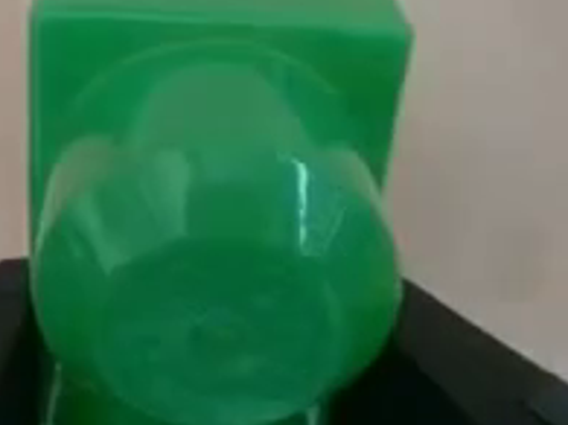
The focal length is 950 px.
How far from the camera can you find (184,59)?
7.7cm

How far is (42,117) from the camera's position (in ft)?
0.258

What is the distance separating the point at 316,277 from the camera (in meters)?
0.069

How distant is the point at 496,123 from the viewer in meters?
0.148

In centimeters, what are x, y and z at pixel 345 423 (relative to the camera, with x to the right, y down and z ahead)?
(0.5, 1.9, 9.3)

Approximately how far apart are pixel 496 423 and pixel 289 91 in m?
0.029

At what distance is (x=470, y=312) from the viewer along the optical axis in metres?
0.152

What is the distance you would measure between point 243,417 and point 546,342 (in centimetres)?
8.9

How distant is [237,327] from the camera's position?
0.069 m

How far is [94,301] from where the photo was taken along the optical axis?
0.218 feet

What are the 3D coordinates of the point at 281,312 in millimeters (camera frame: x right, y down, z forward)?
(-1, 7, 69)

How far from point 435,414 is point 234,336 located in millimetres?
18

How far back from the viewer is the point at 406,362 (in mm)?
83
